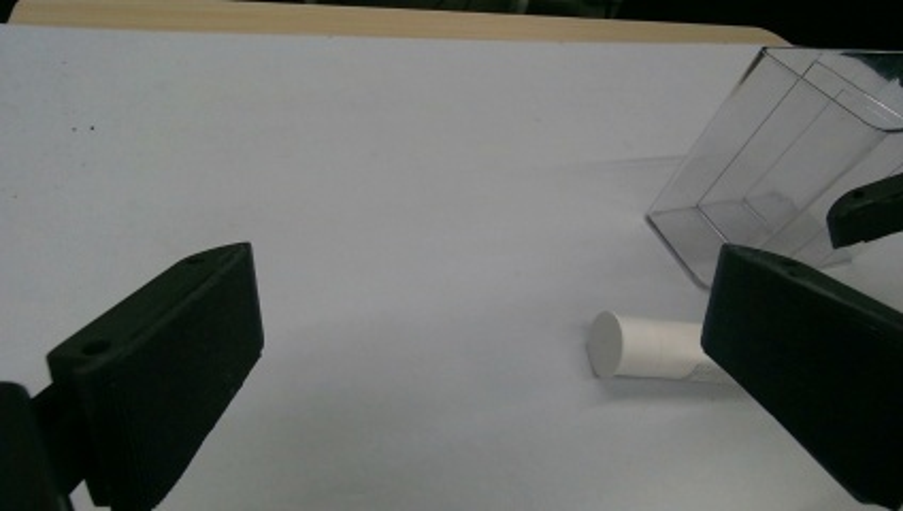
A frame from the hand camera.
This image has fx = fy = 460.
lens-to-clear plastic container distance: 182 millimetres.
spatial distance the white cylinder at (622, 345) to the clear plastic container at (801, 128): 112 millimetres.
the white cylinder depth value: 178 millimetres.
